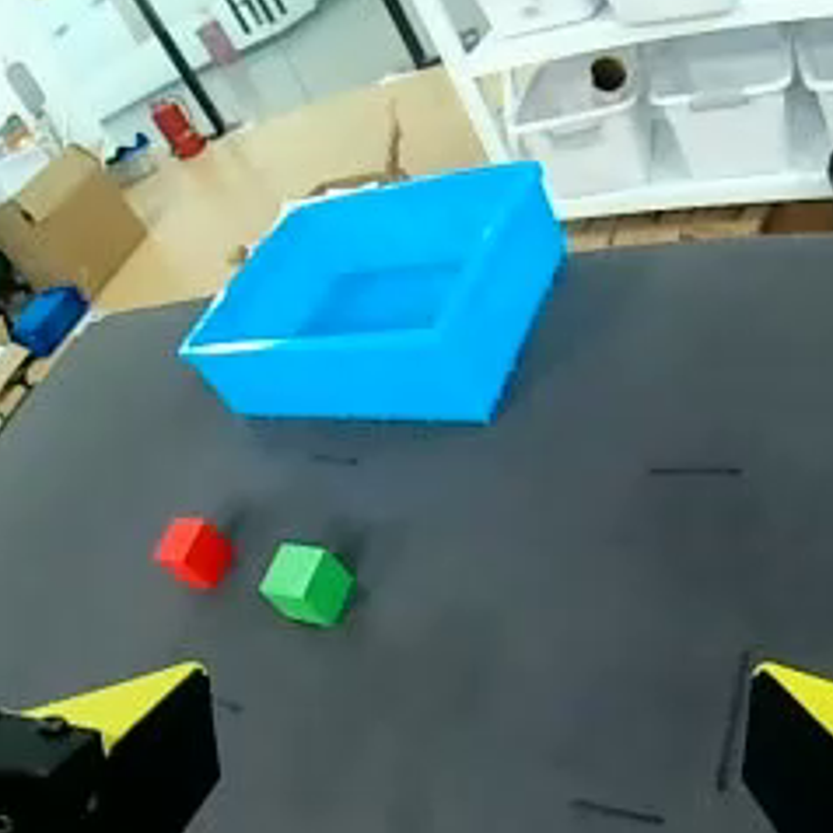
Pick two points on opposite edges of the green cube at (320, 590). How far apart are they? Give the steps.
Real size: about 4.6 cm
Endpoints: (268, 564), (349, 605)
Size in the image = sqrt((349 - 268)^2 + (605 - 564)^2) = 91 px
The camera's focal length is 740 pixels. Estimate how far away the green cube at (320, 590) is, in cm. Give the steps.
Depth = focal length * real size / size in the image = 740 * 4.6 / 91 = 37.4 cm
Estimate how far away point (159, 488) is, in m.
0.500
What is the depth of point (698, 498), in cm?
32.7
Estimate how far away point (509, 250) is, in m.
0.425
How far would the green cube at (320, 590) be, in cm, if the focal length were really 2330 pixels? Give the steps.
Depth = focal length * real size / size in the image = 2330 * 4.6 / 91 = 117.8 cm
